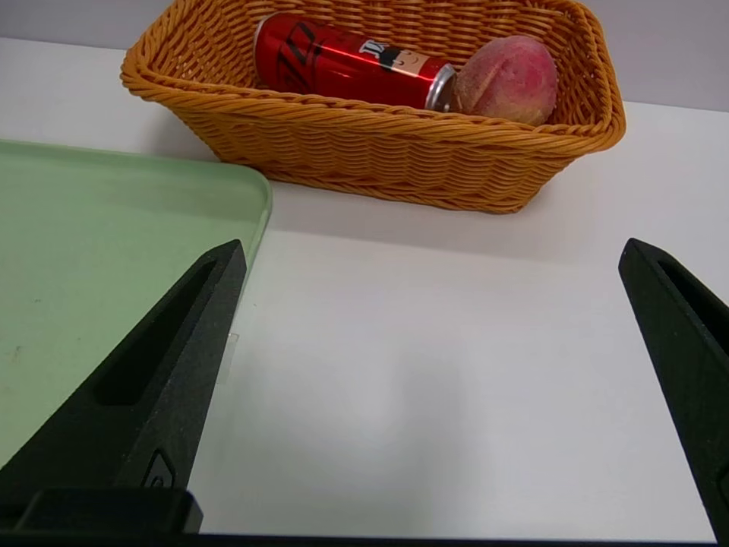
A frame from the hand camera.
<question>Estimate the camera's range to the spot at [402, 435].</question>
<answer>The spot at [402, 435] sits 9.6 inches from the camera.</answer>
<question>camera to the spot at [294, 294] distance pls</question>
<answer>The depth at the spot at [294, 294] is 12.0 inches.</answer>
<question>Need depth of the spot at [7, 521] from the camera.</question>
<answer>Along the camera's viewing axis, the spot at [7, 521] is 2.6 inches out.</answer>
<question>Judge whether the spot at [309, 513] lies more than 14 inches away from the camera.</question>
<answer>No</answer>
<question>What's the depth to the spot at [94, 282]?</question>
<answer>The spot at [94, 282] sits 11.9 inches from the camera.</answer>
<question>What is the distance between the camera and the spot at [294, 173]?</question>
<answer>The depth of the spot at [294, 173] is 14.1 inches.</answer>
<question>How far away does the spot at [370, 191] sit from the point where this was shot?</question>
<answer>Along the camera's viewing axis, the spot at [370, 191] is 14.1 inches out.</answer>
